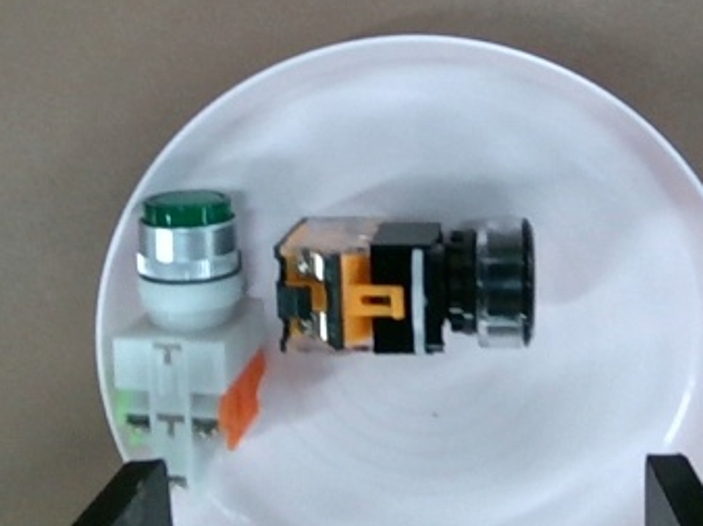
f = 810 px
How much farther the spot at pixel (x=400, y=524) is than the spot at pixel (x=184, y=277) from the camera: 4.3 cm.
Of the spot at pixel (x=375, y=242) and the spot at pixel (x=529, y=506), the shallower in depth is the spot at pixel (x=375, y=242).
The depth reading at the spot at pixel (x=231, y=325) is 23.0 cm.
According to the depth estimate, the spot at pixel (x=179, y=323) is 22.5 cm from the camera.
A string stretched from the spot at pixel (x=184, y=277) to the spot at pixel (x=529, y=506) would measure 12.7 cm.
